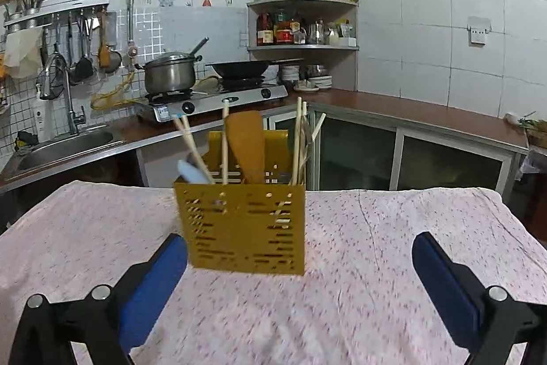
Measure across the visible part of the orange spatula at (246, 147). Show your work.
Physical size ≈ 4.2 cm
Edges: (231, 150), (264, 145)
Apparent size = √((264 − 231)² + (150 − 145)²) = 33 px
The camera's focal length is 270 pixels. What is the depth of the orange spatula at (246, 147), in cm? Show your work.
Depth = focal length × physical size ÷ apparent size = 270 × 4.2 ÷ 33 = 34.4 cm
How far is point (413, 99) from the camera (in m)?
1.586
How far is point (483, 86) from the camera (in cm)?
124.7
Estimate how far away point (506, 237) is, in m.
0.344
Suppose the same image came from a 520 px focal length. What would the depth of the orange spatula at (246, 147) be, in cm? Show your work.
Depth = focal length × physical size ÷ apparent size = 520 × 4.2 ÷ 33 = 66.2 cm
